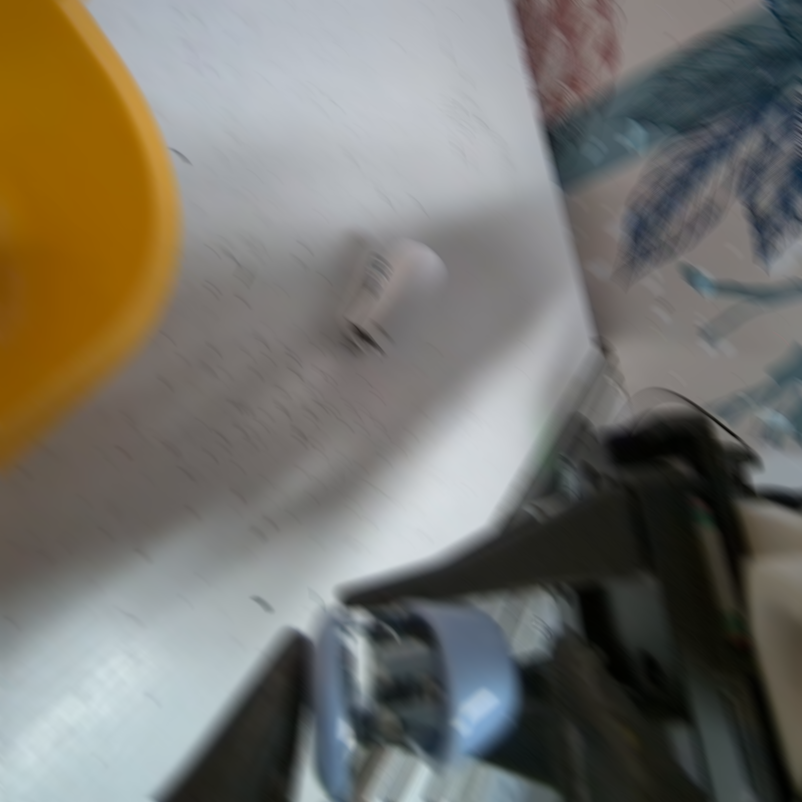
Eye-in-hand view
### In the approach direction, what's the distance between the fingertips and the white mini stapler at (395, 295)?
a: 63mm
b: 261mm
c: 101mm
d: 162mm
d

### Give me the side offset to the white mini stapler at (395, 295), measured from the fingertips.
Left by 13mm.

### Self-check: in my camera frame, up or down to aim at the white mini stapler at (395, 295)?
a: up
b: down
a

